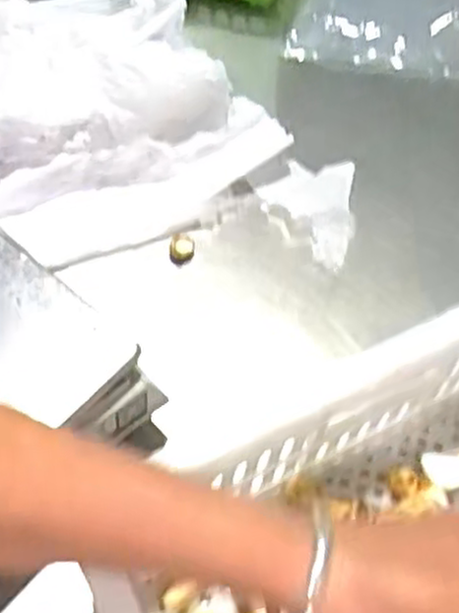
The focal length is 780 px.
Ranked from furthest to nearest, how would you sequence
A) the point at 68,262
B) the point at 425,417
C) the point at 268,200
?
the point at 268,200 > the point at 68,262 > the point at 425,417

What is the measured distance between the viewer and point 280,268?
0.599m

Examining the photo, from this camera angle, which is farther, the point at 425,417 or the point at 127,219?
the point at 127,219

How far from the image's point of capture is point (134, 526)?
0.929ft

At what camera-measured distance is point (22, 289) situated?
0.455 meters

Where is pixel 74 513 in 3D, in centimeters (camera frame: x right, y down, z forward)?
(-5.7, 7.7, 28.0)

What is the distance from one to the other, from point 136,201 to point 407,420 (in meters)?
0.268

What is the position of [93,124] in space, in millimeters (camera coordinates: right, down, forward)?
(-106, -139, 606)

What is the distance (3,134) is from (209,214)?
16.9 centimetres

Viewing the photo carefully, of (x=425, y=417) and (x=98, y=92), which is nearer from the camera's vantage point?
(x=425, y=417)

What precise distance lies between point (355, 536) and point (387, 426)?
19.5cm

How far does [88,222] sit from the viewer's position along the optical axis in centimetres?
60.2

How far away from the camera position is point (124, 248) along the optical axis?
597 millimetres

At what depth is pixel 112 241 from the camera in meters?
0.597

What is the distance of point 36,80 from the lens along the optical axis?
0.611m

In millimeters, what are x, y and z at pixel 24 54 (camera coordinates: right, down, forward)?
(-162, -197, 619)

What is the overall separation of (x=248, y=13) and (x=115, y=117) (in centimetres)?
24.1

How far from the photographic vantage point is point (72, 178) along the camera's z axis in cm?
61.3

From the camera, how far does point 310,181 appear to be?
64.5 centimetres

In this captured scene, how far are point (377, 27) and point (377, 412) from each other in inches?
17.44

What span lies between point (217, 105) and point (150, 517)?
0.441 m

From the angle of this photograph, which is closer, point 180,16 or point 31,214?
point 31,214

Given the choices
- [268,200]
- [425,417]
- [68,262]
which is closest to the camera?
[425,417]
